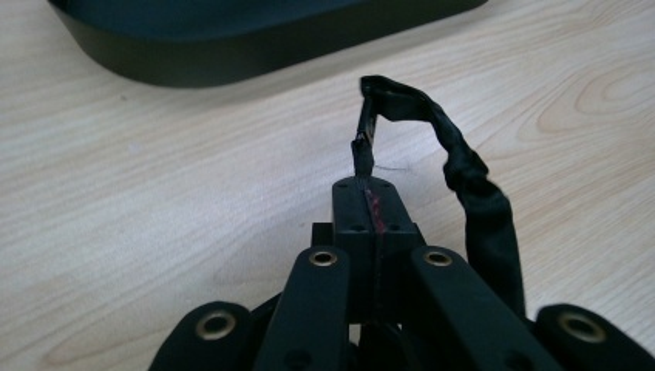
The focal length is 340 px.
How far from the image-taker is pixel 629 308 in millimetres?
137

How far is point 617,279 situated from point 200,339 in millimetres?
170

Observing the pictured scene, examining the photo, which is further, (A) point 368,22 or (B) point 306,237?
(A) point 368,22

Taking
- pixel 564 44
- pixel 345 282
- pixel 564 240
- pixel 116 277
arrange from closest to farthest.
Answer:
pixel 345 282 → pixel 116 277 → pixel 564 240 → pixel 564 44

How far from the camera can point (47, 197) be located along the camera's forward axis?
0.139m

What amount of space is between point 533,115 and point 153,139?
0.638 ft

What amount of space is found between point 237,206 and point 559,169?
15.7 centimetres

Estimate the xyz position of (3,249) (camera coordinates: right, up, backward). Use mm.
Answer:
(-125, -25, -129)

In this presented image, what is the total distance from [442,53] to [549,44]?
2.82 inches

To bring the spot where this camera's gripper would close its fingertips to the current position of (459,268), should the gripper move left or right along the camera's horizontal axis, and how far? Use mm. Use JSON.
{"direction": "right", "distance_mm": 18}

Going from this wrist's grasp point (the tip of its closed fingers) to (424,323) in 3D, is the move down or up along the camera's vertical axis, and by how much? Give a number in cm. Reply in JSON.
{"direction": "down", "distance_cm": 2.0}

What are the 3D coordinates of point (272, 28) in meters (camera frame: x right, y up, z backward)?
(-0.025, 0.072, -0.154)

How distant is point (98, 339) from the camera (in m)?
0.118

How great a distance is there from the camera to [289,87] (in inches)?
6.92

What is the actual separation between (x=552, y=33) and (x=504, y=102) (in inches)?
2.97

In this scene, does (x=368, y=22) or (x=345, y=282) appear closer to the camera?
(x=345, y=282)

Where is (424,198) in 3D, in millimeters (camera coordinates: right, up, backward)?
(44, -6, -153)

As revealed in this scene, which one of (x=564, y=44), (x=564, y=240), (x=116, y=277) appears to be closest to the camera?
(x=116, y=277)

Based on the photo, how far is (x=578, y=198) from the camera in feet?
0.522

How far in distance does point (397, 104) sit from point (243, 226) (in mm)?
79

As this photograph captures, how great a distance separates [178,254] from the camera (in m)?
0.133

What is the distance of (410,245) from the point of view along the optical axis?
82mm

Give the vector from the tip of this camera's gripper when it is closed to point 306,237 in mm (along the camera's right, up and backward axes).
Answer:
(-18, -14, -26)

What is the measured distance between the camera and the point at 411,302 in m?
0.074

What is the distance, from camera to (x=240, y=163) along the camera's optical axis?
0.154m

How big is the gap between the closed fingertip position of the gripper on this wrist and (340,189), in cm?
0.9

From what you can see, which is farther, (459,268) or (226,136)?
(226,136)
